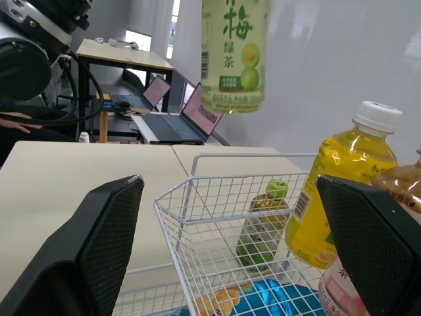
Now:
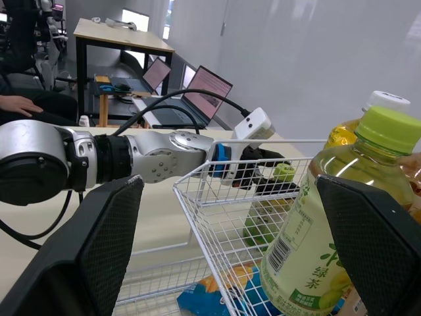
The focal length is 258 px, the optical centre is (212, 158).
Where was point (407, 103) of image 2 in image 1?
[398, 113]
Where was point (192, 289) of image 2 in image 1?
[177, 315]
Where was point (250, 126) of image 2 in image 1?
moved
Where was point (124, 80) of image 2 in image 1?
[125, 97]
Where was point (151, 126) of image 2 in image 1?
[149, 142]
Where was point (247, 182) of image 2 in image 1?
moved
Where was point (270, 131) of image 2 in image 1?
moved
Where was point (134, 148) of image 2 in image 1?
moved
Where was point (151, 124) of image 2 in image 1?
[149, 140]
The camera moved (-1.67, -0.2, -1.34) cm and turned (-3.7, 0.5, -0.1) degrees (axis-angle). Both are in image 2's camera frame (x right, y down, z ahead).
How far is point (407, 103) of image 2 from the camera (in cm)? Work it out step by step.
Match in image 1: (398, 113)
Lens distortion: small
With the camera's turn undone = (398, 113) rotated by (3.7, -0.5, 0.1) degrees = (397, 96)
Shift in x = 397 - 407 = -10 px
Pixels from centre = 397 - 212 = 185 px
Depth = (focal length * move right - pixels from centre * move ahead) / shift = (258 * (-1.67) - 185 * (-1.34)) / (-10) = (-430.86 - (-247.9)) / (-10) = -182.96 / (-10) = 18.3 cm
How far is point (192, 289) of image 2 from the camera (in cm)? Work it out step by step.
Match in image 1: (177, 315)
Lens distortion: small
With the camera's turn undone = (177, 315) rotated by (3.7, -0.5, 0.1) degrees = (176, 293)
Shift in x = 176 - 192 = -16 px
Pixels from centre = 176 - 212 = -36 px
Depth = (focal length * move right - pixels from centre * move ahead) / shift = (258 * (-1.67) - (-36) * (-1.34)) / (-16) = (-430.86 - 48.24) / (-16) = -479.1 / (-16) = 29.9 cm
